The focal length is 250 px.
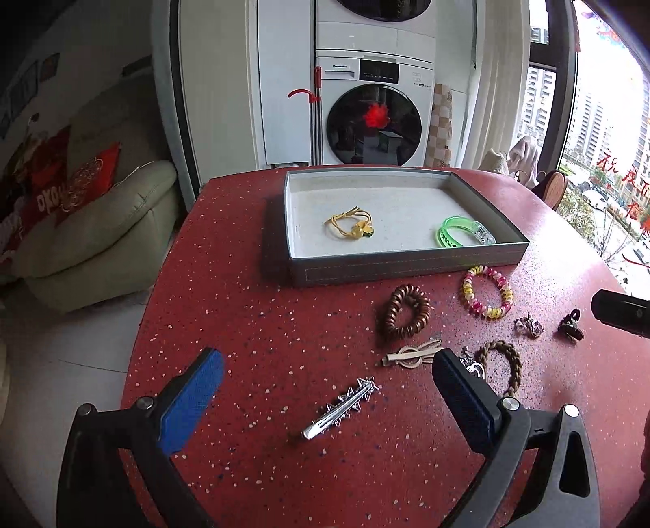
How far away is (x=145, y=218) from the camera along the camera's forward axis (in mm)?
655

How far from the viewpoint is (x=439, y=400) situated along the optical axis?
0.154 m

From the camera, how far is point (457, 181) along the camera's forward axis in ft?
1.221

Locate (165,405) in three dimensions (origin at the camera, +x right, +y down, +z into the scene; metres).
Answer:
(-0.054, 0.043, 0.062)

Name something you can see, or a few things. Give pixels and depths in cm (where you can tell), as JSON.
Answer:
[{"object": "green bangle", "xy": [465, 232]}, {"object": "grey tray", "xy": [414, 266], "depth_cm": 23.0}, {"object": "yellow hair tie", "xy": [351, 225]}, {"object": "silver star hair clip", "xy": [341, 406], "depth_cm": 14.8}, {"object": "red table", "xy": [252, 308], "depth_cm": 21.7}, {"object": "brown coil hair tie", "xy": [408, 312]}]

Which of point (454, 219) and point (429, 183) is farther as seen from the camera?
point (429, 183)

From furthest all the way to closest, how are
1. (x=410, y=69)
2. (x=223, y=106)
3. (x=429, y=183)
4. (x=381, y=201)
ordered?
(x=410, y=69)
(x=223, y=106)
(x=429, y=183)
(x=381, y=201)

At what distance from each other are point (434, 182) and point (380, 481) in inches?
16.95

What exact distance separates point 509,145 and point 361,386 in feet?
4.206

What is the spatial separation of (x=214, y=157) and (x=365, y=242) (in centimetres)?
86.5

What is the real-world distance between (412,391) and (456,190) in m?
0.357

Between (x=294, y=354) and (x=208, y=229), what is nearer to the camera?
(x=294, y=354)

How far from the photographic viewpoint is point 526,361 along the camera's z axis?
0.167 m

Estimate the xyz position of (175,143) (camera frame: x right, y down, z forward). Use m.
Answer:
(-0.613, -0.542, 0.765)

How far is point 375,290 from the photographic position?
0.231 metres

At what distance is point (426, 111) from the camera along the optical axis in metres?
1.015

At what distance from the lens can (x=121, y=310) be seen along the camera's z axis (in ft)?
2.823

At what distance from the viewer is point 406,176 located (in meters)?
0.379
